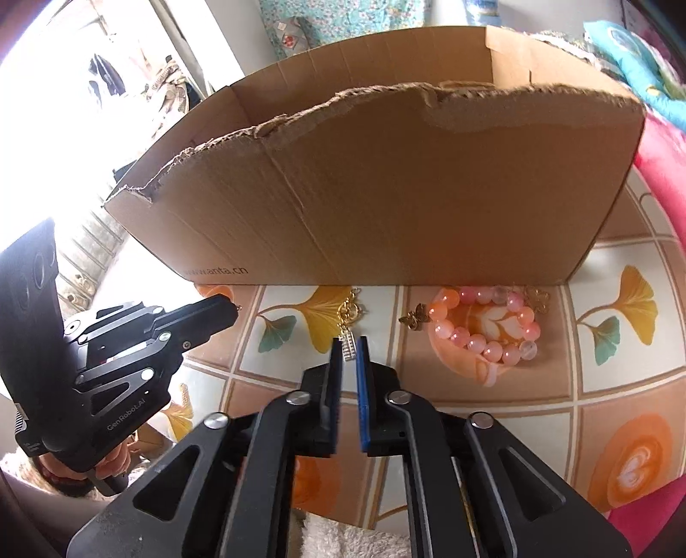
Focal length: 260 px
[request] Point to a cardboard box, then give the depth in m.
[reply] (407,184), 0.094 meters
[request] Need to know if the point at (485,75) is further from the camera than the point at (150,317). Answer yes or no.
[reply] yes
